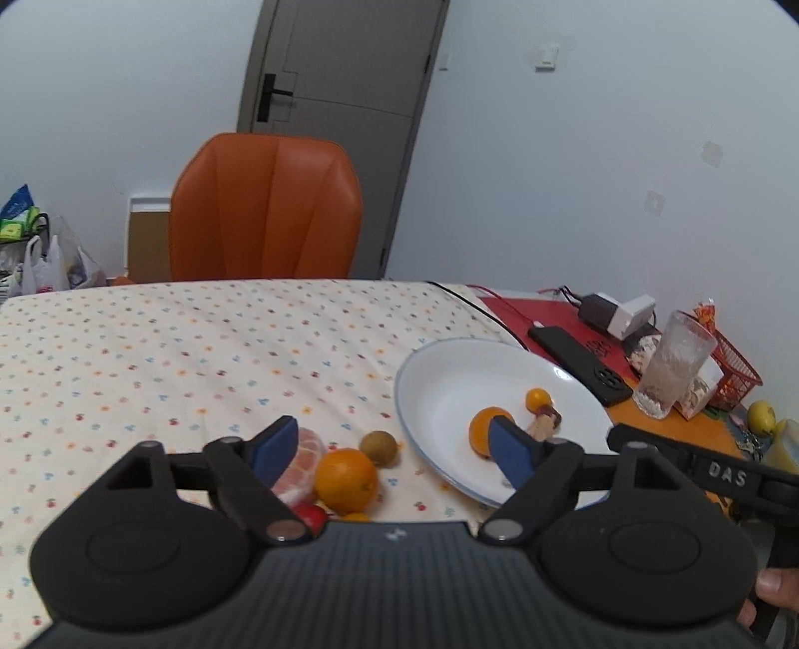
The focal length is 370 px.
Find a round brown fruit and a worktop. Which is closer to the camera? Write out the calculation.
Round brown fruit: at (380, 448), depth ≈ 25.8 cm
Worktop: at (150, 350), depth ≈ 30.8 cm
Compare the depths: 25.8 < 30.8
Closer: round brown fruit
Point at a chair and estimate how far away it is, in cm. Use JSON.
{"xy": [265, 210], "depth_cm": 88.0}
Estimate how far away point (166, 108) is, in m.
1.212
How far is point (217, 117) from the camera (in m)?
1.347
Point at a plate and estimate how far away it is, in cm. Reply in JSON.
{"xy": [450, 380], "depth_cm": 34.9}
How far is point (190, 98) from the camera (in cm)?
123.8
